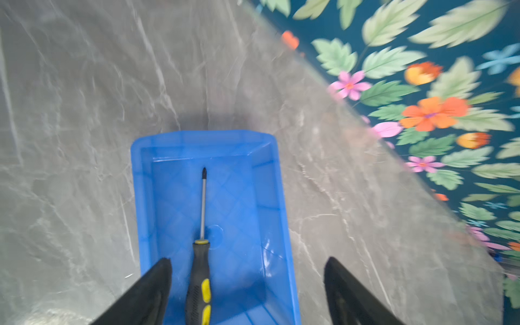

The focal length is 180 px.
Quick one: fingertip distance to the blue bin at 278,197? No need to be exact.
The gap is 0.10 meters.
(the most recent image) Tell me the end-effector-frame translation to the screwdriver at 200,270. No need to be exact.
0.05 meters to the left, 0.10 meters down and 0.07 meters forward from the fingertips.
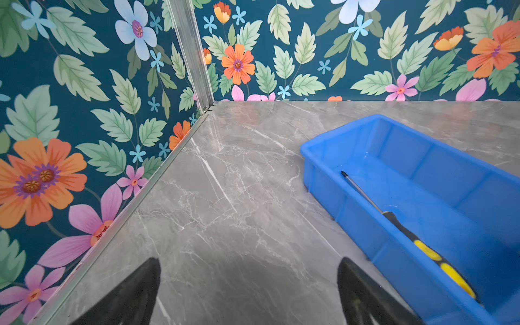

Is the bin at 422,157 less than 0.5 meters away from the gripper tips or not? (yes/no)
Yes.
